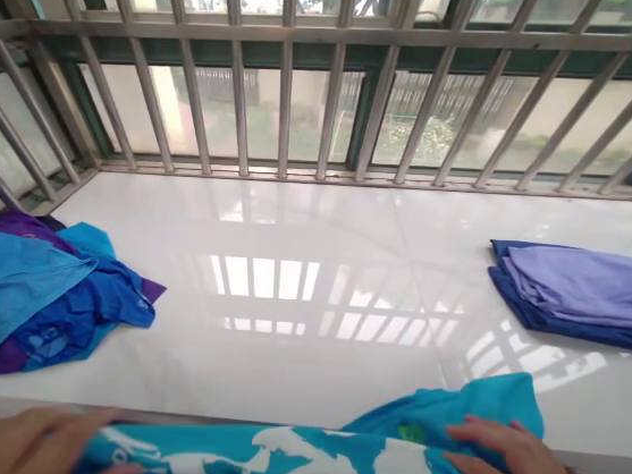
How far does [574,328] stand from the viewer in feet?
1.917

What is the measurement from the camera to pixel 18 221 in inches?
24.74

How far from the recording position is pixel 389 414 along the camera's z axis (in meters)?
0.452

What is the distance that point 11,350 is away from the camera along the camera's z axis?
45.2 cm

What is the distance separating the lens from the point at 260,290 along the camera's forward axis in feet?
4.871

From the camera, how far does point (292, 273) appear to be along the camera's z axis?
1341mm

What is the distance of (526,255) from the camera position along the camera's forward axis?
0.699 metres

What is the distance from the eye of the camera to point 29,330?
45.9cm

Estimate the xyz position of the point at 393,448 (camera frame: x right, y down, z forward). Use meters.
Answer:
(0.062, 0.233, 0.320)

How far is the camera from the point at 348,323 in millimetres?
2009

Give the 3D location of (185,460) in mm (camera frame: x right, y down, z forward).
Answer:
(-102, 227, 278)
